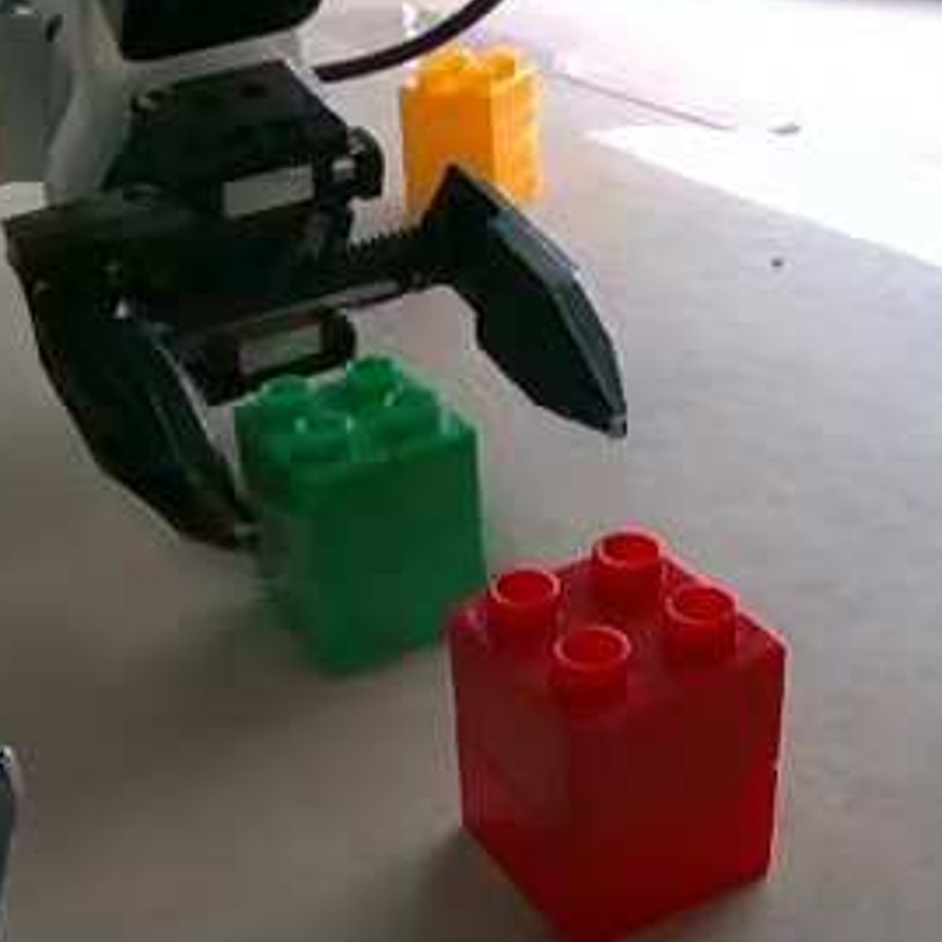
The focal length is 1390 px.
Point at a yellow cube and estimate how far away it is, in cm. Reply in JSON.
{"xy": [467, 103], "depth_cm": 39.0}
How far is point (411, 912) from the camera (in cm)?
18.3
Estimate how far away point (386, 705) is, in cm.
22.2
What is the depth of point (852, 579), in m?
0.235
